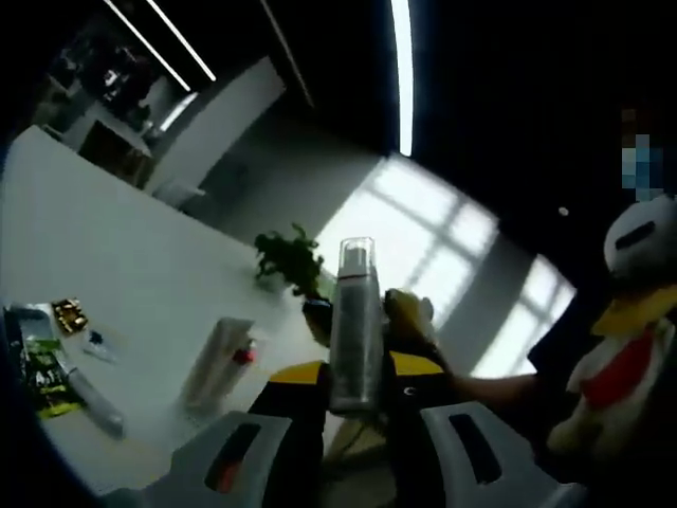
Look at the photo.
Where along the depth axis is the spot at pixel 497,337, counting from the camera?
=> It's about 2.087 m away.
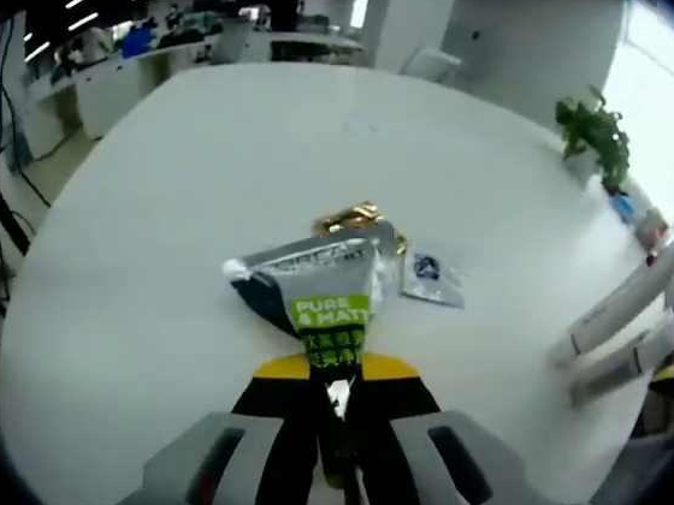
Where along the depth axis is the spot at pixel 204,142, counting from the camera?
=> It's about 0.282 m away.
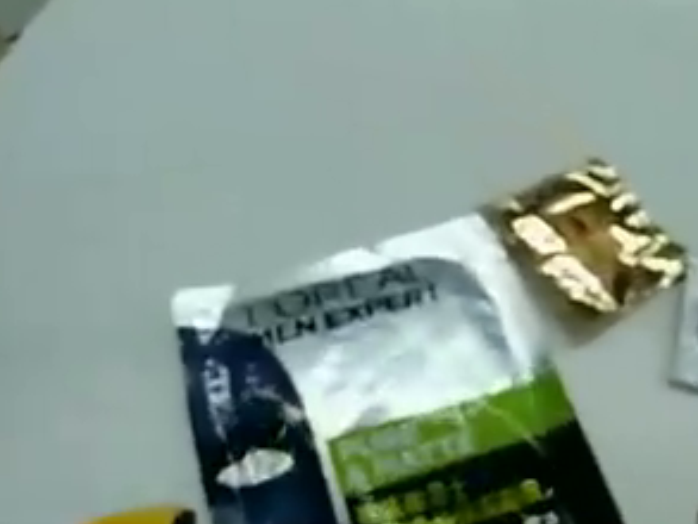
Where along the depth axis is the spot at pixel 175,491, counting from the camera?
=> It's about 0.145 m away.
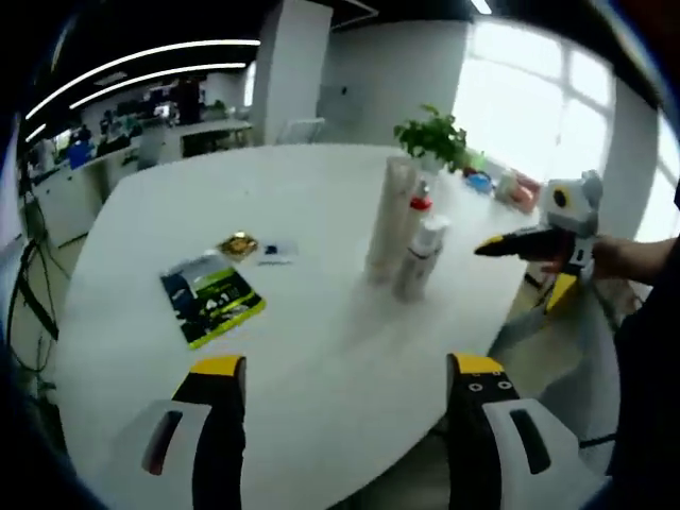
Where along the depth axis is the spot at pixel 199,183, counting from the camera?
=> It's about 0.561 m away.
